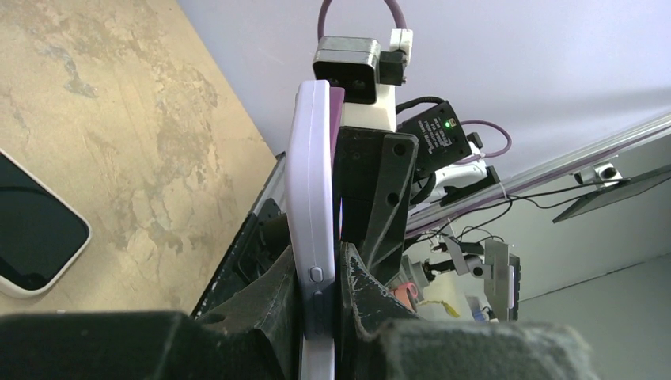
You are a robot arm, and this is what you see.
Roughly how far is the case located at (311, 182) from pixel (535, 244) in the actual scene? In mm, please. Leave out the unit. 3156
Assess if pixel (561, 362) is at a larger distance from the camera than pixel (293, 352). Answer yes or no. no
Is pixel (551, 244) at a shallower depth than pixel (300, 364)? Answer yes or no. no
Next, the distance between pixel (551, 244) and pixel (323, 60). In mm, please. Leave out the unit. 3145
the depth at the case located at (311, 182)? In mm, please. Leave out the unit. 87
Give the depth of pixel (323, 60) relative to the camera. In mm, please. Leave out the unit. 216
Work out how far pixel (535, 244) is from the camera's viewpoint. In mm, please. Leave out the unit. 2772
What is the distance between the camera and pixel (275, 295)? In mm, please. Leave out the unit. 87
